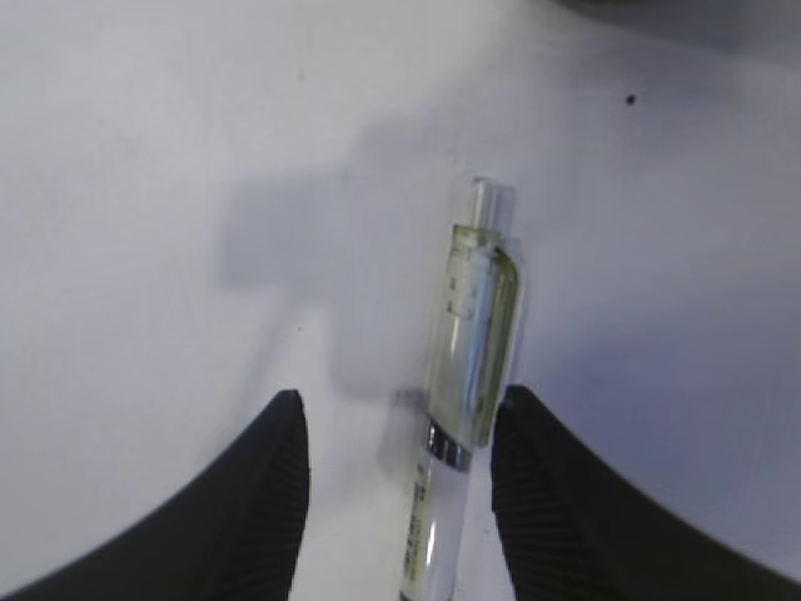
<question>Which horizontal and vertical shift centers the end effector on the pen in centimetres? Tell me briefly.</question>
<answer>1.8 cm right and 1.7 cm up should do it.</answer>
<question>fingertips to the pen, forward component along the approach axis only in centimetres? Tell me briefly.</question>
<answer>Roughly 1.7 cm.</answer>
